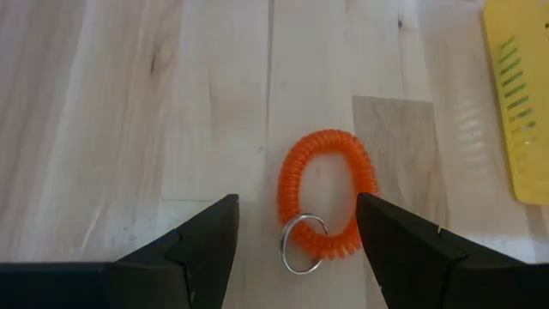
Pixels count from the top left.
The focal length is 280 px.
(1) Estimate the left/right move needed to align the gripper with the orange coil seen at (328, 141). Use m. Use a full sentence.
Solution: I need to move sideways to line up with the orange coil seen at (328, 141), and the move is 0.014 m to the right.
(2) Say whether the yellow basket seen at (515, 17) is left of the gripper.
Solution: No.
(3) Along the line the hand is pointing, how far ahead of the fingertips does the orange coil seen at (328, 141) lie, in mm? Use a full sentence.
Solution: To be level with the orange coil seen at (328, 141), the gripper must still advance 27 mm.
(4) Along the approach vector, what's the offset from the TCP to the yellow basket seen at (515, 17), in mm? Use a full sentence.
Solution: The along-axis distance from the fingertips to the yellow basket seen at (515, 17) works out to 64 mm.
